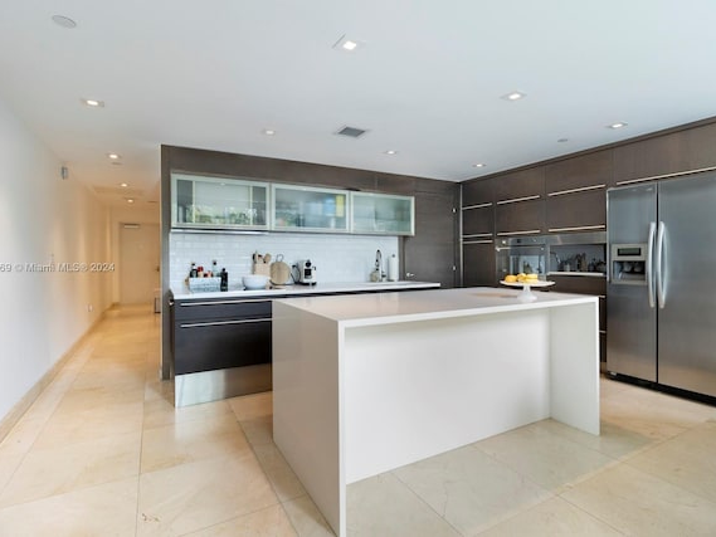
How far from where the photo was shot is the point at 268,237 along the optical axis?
4596 mm

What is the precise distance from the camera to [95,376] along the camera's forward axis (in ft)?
13.5

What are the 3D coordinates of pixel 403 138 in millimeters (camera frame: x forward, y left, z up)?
(3791, -436, 1252)

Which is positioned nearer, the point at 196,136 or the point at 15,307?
the point at 15,307

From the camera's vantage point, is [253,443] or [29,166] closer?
[253,443]

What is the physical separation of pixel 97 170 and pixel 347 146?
342cm

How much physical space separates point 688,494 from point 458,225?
4.20 m

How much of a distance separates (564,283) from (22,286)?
5.22 m

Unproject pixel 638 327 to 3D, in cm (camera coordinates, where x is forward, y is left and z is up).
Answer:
(374, -266, -56)

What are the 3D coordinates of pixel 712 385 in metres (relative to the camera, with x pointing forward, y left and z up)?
(3.27, -2.94, -0.97)

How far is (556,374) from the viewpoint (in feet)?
9.83

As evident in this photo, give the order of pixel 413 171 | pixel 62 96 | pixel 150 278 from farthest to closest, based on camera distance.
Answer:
pixel 150 278, pixel 413 171, pixel 62 96

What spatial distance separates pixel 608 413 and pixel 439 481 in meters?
1.81

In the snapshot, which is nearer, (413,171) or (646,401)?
(646,401)

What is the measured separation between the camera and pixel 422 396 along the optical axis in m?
2.40

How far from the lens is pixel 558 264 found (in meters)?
4.59

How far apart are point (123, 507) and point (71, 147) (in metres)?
3.68

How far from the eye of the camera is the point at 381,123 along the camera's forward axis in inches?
133

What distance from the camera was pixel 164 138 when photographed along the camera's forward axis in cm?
373

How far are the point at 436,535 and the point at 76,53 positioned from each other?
10.3 feet

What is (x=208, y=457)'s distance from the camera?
2.45 metres

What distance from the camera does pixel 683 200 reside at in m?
3.41

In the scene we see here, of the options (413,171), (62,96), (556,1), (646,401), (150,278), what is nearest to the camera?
(556,1)
